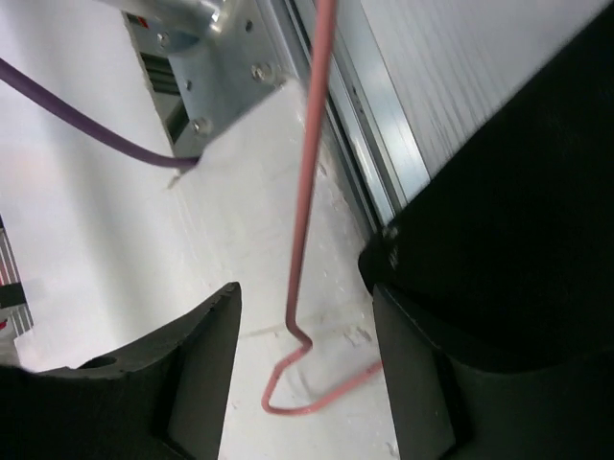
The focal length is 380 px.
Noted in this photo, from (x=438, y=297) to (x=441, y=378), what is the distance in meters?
0.080

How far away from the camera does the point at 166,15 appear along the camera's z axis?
0.218 m

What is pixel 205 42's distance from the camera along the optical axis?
0.226 meters

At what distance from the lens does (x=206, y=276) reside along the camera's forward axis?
265 mm

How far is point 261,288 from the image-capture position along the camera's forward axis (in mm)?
235

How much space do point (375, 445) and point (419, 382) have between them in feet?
0.457

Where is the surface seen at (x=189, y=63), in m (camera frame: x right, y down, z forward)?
(-0.077, -0.107, 0.237)

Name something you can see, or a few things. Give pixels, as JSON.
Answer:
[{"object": "hanger hook", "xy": [295, 282]}]

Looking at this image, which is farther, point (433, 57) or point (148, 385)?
point (433, 57)

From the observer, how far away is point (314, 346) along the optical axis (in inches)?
8.52

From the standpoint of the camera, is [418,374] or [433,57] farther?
[433,57]

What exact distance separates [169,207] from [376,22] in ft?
0.620

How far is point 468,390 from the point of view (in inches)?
2.38

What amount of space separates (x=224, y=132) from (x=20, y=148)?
34.2cm

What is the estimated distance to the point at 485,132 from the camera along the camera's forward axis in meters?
0.131

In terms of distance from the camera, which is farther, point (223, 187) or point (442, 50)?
point (223, 187)

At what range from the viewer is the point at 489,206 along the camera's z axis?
13.2 centimetres

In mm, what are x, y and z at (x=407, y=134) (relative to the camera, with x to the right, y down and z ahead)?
(44, -45, 172)
